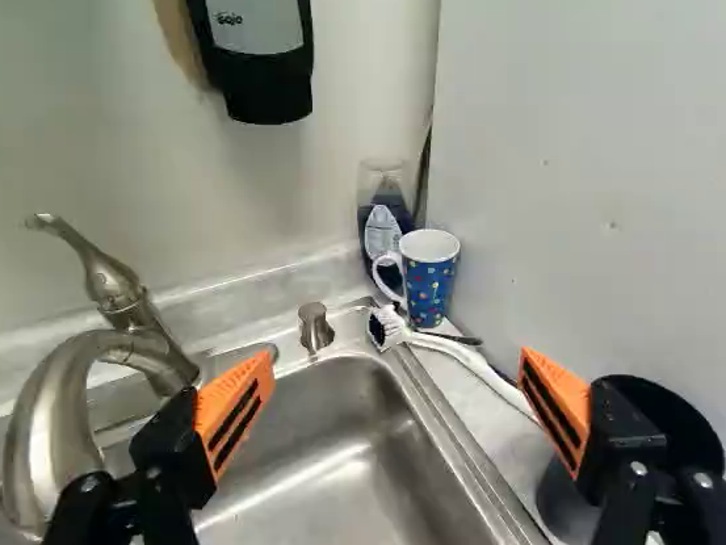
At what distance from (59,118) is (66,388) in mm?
286

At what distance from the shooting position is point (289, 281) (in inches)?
20.74

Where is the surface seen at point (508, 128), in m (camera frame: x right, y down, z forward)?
(0.150, -0.148, 0.314)

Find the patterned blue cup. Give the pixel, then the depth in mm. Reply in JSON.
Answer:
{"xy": [428, 285], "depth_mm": 436}

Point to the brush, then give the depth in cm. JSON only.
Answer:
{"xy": [468, 355], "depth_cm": 42.1}

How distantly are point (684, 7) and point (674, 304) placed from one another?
0.625 feet

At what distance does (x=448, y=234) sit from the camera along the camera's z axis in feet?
1.489

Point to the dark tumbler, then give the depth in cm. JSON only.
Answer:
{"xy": [567, 503], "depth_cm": 23.6}

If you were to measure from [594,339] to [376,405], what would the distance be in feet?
1.042

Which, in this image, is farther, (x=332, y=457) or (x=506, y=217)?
(x=332, y=457)

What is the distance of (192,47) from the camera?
1.163 feet

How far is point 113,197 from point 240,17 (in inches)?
10.11

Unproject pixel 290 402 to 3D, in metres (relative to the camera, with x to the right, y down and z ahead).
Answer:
(-0.106, 0.195, 0.471)

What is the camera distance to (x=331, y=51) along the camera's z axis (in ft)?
1.307

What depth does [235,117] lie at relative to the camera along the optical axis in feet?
1.075

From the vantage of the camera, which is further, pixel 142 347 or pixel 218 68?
pixel 142 347

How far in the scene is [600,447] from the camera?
0.099 m

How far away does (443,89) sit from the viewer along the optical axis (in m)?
0.397

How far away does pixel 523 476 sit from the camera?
0.312 meters

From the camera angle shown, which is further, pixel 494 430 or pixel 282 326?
pixel 282 326

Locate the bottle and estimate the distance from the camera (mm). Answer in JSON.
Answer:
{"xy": [385, 227], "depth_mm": 473}
